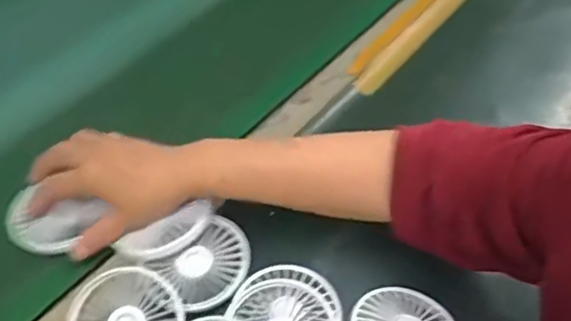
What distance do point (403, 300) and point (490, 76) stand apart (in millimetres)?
306

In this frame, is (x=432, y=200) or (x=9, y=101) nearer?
(x=432, y=200)

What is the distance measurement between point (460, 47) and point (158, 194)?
1.207ft

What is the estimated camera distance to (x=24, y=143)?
30.95 inches

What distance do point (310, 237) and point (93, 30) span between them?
54.6 cm

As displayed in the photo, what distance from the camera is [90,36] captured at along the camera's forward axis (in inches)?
34.68

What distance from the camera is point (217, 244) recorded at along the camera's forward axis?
513mm

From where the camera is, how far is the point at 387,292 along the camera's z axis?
0.483 m

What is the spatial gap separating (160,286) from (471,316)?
263mm

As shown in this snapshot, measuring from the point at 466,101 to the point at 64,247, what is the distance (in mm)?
453

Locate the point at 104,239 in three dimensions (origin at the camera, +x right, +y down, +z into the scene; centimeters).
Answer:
(-14.8, 6.5, 48.6)

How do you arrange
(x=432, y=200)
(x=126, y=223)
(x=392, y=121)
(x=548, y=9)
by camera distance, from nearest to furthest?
(x=432, y=200) < (x=126, y=223) < (x=392, y=121) < (x=548, y=9)

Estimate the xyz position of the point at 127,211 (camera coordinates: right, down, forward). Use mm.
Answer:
(-130, 42, 487)

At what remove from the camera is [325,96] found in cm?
62.5

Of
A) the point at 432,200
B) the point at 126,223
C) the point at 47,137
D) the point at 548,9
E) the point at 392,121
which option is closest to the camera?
the point at 432,200

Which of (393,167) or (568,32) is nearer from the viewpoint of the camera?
(393,167)

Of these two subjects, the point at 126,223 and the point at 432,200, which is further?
the point at 126,223

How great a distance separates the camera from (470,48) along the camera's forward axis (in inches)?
25.74

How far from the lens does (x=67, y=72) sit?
0.846 metres

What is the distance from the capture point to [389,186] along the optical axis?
46.1 cm

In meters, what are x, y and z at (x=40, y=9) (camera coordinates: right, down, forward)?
(-0.323, -0.198, 0.803)

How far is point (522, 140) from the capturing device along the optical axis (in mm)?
392

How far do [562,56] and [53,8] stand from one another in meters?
0.653
